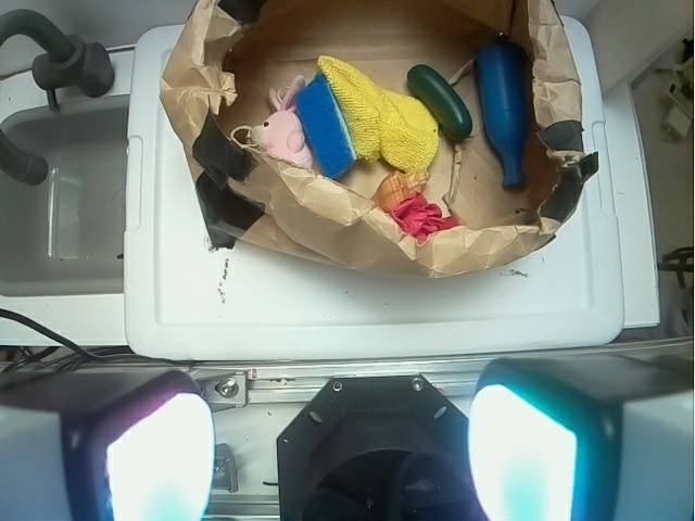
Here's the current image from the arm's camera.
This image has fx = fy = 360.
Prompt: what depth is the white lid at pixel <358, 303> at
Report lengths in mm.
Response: I'd say 291 mm.

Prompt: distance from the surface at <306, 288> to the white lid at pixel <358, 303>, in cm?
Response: That's roughly 4.4 cm.

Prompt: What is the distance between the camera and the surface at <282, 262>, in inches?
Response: Somewhere near 11.6 in.

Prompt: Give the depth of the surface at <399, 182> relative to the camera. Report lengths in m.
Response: It's roughly 0.275 m from the lens.

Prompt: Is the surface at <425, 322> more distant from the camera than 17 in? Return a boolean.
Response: False

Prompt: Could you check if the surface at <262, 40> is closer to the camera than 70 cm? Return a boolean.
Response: True

